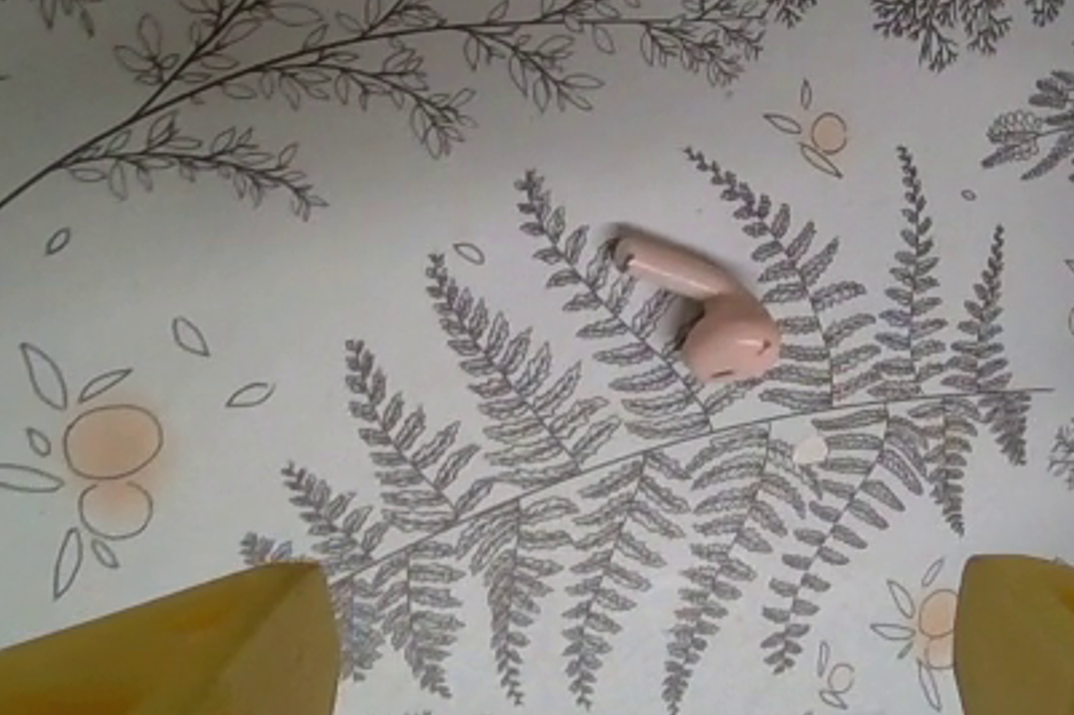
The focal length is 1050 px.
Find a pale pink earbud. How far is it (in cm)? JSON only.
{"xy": [735, 336], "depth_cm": 17.1}
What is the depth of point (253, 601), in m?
0.081
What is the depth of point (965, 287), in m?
0.202
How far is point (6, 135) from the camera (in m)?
0.141
